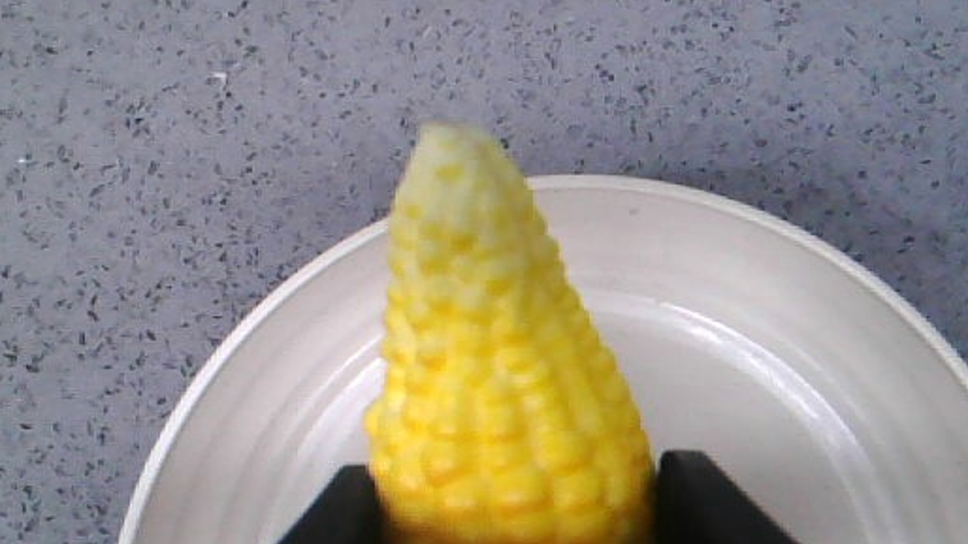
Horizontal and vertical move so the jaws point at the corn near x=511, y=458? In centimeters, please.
0.1 cm left / 1.7 cm up

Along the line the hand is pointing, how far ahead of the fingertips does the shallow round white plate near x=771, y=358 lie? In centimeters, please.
9.4 cm

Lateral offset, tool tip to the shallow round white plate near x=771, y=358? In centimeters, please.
6.1 cm right

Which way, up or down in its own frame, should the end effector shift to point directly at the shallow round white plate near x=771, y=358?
down

